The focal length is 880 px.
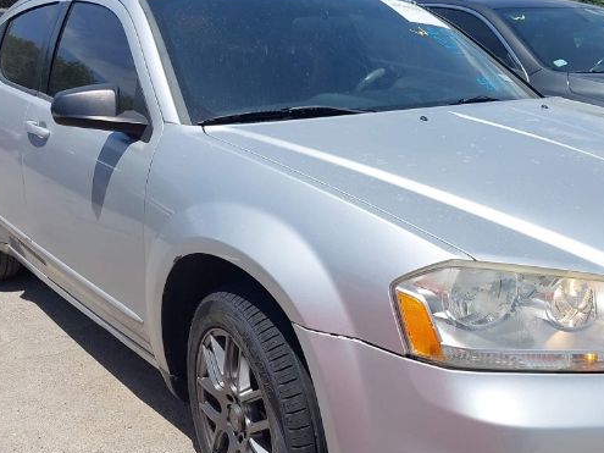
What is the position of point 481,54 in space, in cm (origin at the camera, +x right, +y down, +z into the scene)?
(82, -79, 399)

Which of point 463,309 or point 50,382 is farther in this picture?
point 50,382

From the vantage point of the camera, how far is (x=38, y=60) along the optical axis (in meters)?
4.22

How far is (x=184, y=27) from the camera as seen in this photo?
3362 millimetres

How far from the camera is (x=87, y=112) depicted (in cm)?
312

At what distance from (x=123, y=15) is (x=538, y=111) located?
1663mm

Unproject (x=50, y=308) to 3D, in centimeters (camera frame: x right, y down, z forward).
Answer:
(-138, 45, 498)

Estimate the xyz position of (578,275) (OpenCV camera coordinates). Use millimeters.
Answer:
(651, 115, 2029)

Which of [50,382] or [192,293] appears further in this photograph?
[50,382]

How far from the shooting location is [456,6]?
663 centimetres

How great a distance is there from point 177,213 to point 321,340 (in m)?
0.81

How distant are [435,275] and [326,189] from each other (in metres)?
0.48

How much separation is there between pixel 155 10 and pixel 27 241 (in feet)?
4.54

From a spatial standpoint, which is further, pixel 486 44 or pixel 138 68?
pixel 486 44

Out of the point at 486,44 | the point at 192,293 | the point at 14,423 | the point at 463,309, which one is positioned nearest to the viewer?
the point at 463,309

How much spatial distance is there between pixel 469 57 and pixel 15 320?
2749 millimetres

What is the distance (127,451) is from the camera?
340cm

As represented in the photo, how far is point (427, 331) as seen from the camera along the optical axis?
2039mm

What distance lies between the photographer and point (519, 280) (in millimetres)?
2049

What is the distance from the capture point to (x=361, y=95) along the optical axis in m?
3.30

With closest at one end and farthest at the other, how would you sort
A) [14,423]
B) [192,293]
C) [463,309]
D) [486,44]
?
1. [463,309]
2. [192,293]
3. [14,423]
4. [486,44]

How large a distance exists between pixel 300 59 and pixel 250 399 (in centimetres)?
138

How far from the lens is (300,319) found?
2286mm
